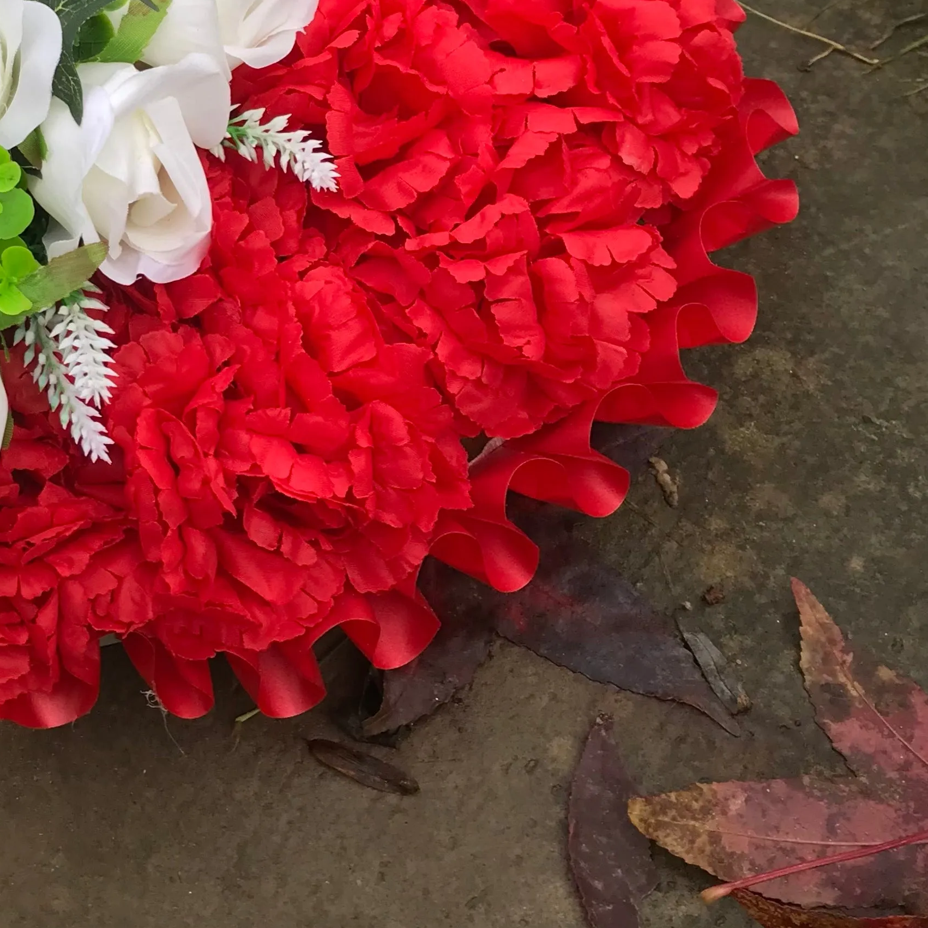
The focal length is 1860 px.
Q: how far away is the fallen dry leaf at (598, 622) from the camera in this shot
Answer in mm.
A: 596
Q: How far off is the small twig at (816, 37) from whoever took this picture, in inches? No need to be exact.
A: 27
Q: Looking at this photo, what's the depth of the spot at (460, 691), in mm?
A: 596
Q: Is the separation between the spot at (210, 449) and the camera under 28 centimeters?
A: no
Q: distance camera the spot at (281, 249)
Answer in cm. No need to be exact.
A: 50
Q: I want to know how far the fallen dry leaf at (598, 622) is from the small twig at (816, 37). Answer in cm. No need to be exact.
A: 23
